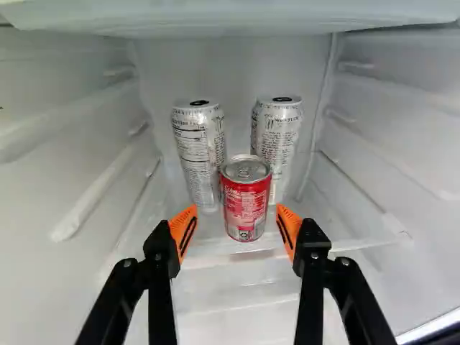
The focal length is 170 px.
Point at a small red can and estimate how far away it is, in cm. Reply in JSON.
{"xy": [246, 174], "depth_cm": 17.9}
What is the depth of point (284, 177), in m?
0.245
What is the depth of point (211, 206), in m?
0.251
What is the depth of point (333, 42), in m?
0.306
